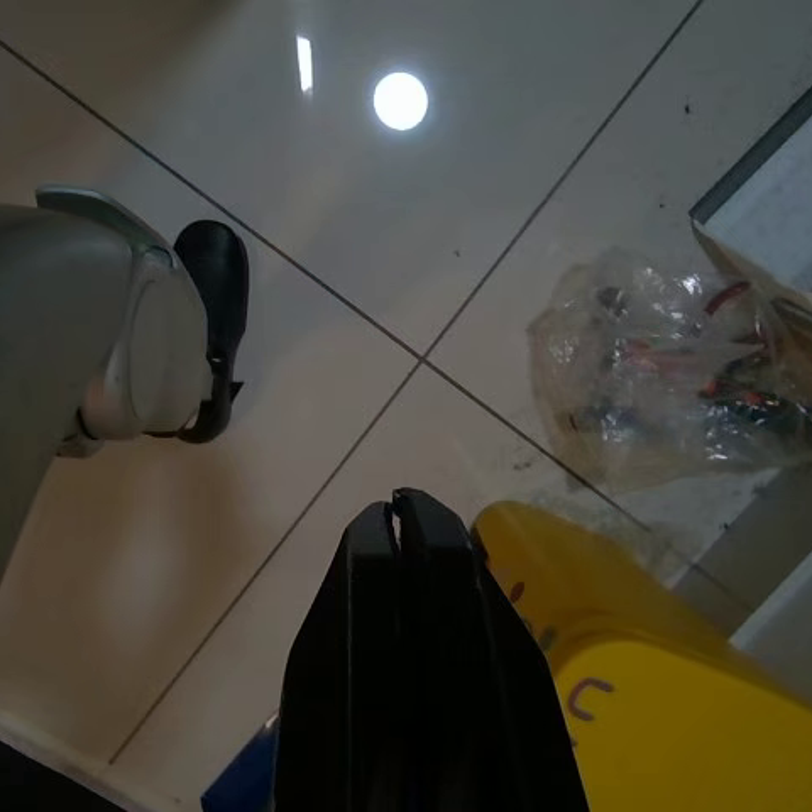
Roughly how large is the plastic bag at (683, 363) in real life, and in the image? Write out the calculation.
Real size ≈ 17.6 cm
Edges: (670, 273), (700, 472)
Size in the image = √((700 − 670)² + (472 − 273)²) = 201 px
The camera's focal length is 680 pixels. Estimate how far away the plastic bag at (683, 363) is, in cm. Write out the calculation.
Depth = focal length × real size / size in the image = 680 × 17.6 / 201 = 59.5 cm
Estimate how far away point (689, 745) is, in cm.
41.8
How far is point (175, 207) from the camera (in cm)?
60.4
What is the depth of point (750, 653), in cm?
60.4
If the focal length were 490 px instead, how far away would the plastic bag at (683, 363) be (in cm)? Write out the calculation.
Depth = focal length × real size / size in the image = 490 × 17.6 / 201 = 42.9 cm
